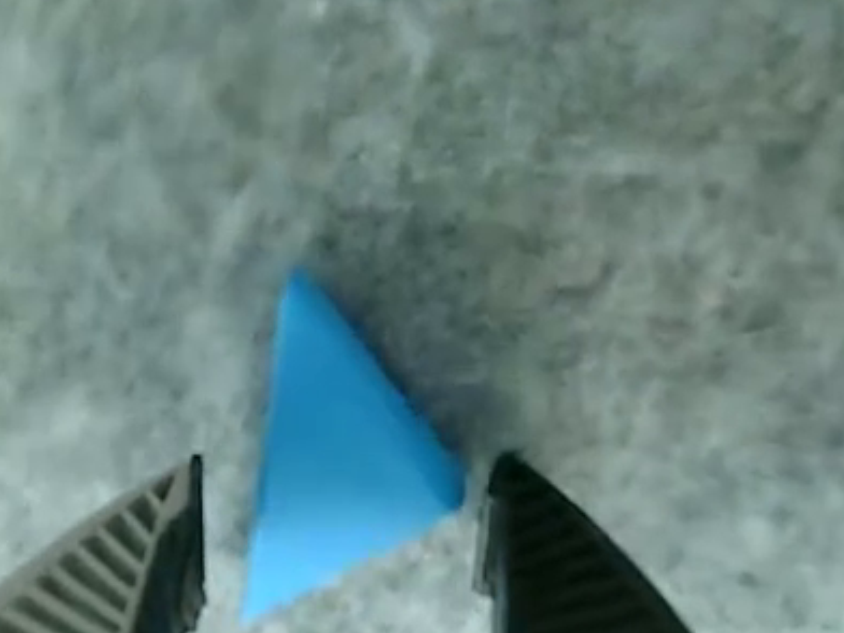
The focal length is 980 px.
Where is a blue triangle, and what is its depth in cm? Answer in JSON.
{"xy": [356, 474], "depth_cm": 11.7}
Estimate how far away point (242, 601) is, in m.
0.13
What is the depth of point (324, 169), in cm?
10.6
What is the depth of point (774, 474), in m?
0.12
